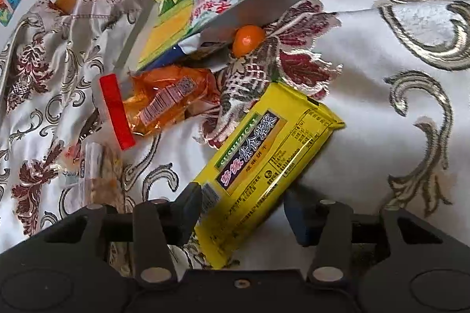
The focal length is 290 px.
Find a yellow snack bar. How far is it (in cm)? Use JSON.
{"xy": [288, 126], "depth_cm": 15.7}
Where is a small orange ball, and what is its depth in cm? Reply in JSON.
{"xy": [249, 36], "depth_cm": 24.4}
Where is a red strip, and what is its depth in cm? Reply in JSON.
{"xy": [109, 85], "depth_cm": 21.2}
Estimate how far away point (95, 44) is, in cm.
51.8
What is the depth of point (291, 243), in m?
0.133
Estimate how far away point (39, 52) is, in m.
0.507
